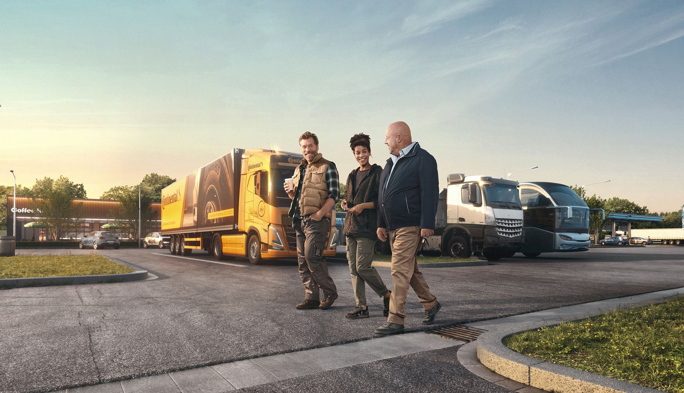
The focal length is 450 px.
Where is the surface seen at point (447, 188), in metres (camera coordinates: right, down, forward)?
(4.11, -0.31, 17.70)

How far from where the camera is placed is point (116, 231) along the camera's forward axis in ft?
178

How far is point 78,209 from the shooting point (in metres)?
47.3

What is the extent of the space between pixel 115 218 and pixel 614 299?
5723cm

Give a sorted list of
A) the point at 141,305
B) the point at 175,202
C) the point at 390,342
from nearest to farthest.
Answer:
the point at 390,342 < the point at 141,305 < the point at 175,202

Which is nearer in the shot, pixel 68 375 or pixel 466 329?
pixel 68 375

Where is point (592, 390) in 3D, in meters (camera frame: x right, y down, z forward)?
(1.44, 1.12, 2.60)

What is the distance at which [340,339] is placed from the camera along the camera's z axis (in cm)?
412

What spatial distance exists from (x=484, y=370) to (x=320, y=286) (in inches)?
105

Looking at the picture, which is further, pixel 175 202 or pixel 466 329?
pixel 175 202

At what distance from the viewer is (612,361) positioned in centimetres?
300

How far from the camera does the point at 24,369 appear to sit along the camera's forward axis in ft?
10.8

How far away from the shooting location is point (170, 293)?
7320mm

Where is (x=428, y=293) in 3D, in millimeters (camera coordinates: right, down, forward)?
(917, 1027, 4789)

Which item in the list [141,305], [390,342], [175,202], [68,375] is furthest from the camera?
[175,202]

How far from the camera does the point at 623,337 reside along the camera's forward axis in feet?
11.6

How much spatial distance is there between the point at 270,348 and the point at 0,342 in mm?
2474

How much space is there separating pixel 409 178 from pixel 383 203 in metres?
0.37

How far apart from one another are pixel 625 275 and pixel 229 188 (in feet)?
37.1

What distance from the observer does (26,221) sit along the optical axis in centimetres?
5484

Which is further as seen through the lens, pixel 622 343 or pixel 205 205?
pixel 205 205

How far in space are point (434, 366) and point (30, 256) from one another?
19.1 metres

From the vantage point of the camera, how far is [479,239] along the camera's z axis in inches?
631
